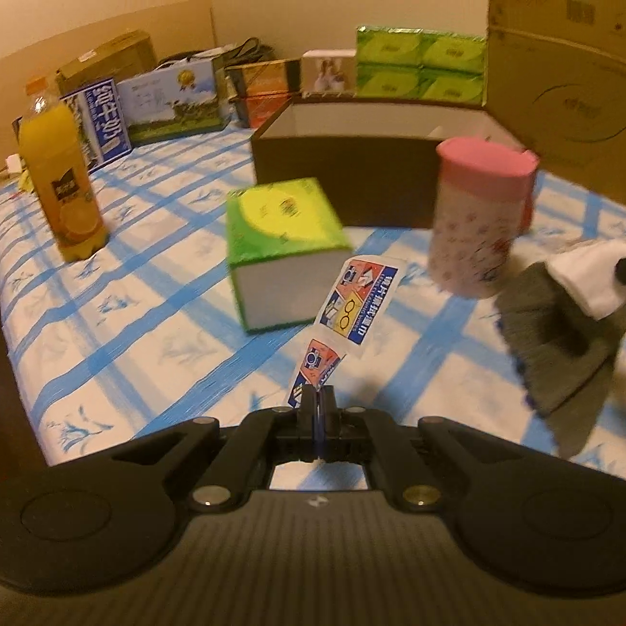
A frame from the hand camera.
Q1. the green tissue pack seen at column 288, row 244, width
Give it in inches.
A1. 3.7 inches

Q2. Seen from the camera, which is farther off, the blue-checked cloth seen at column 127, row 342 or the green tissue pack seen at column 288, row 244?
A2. The blue-checked cloth

